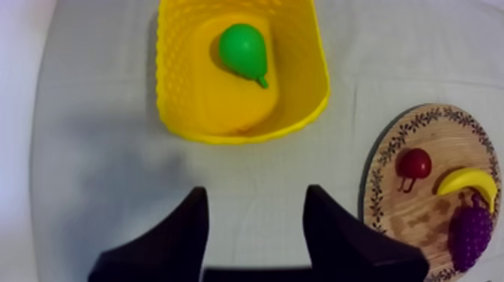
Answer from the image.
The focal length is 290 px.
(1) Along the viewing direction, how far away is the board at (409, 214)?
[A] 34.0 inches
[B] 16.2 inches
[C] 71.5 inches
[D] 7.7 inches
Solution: [B] 16.2 inches
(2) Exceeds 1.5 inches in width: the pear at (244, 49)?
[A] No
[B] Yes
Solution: [B] Yes
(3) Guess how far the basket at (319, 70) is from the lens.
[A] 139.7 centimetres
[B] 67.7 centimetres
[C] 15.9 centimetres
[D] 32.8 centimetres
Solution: [D] 32.8 centimetres
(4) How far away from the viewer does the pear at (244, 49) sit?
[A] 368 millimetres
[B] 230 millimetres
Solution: [A] 368 millimetres
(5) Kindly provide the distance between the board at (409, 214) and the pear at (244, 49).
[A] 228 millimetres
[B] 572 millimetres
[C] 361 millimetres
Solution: [C] 361 millimetres
